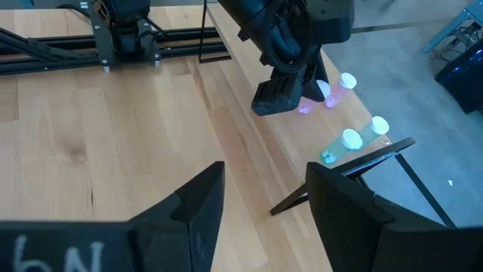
**Question:** A stop to keep the pale round bottle cap at pixel 351,137 from being dragged toward the gripper should go on which side of the pale round bottle cap at pixel 351,137, right or left, in the camera's view?
**Answer:** left

**Question:** If the pale round bottle cap at pixel 351,137 were pushed to the right in the image, would it end up nearer the photo's centre?
**Answer:** no

